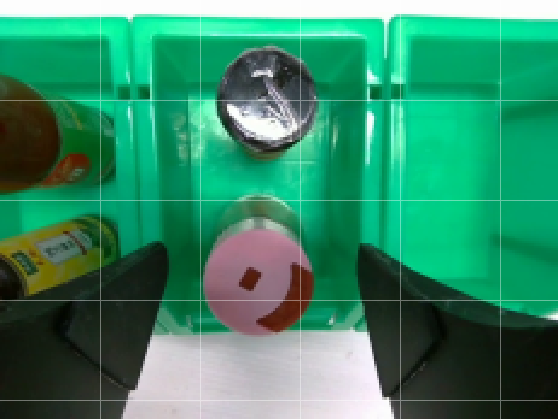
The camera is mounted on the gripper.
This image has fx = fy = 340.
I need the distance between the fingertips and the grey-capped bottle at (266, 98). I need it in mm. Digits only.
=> 64
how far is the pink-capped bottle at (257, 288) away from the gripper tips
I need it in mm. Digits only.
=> 16
